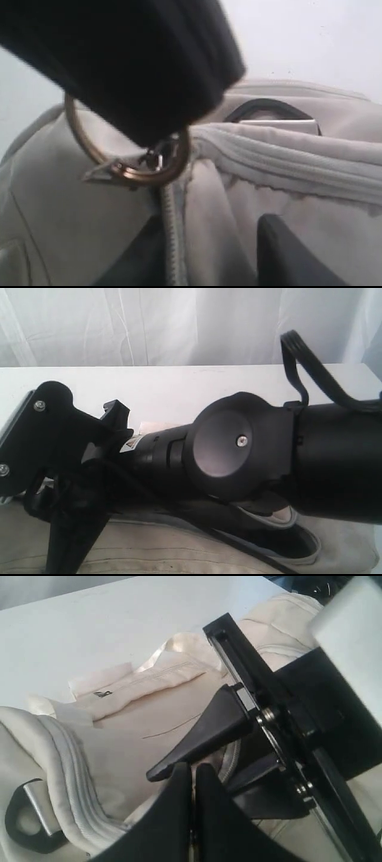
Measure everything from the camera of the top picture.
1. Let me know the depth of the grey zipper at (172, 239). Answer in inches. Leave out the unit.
4.0
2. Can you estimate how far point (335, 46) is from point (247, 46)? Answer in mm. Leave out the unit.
148
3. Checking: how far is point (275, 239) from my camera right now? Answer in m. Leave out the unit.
0.098
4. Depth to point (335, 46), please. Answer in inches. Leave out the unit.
23.4
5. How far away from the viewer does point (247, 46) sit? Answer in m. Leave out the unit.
0.540
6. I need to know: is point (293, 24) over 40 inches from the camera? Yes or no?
No.
